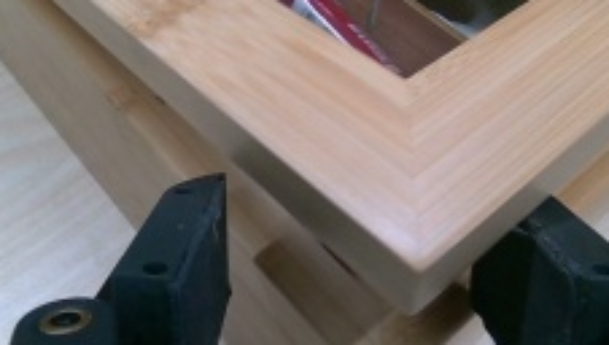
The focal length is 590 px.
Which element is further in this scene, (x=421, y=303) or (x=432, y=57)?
(x=432, y=57)

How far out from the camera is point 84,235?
0.639ft

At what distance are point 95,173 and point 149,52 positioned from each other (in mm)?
120

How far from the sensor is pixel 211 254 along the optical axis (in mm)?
85

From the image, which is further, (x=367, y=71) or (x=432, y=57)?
(x=432, y=57)

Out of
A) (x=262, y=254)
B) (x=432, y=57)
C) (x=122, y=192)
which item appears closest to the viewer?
(x=262, y=254)

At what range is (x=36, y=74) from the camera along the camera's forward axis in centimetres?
19.4

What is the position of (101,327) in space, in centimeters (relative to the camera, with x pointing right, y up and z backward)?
(-2.3, -1.8, -6.6)

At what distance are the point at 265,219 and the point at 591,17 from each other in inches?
2.52

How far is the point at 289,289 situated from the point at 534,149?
47 mm

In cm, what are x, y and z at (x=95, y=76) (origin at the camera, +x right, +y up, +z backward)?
(-4.5, 2.1, -12.7)

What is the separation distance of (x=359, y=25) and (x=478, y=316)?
0.096 m

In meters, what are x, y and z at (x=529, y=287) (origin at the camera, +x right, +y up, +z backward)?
(0.031, -0.016, -0.080)

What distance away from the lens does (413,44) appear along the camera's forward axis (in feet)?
0.521

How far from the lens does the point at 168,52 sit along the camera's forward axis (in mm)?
92

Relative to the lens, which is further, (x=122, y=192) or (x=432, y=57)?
(x=122, y=192)

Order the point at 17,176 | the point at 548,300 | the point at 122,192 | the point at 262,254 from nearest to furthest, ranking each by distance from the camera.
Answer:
the point at 548,300 → the point at 262,254 → the point at 122,192 → the point at 17,176

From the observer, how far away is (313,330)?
0.105m

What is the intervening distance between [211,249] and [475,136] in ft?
0.135

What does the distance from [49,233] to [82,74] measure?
0.081 m

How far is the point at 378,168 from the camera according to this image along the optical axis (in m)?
0.078

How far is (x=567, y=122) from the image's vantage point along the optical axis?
84mm

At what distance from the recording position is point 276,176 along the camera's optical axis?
8.3 cm
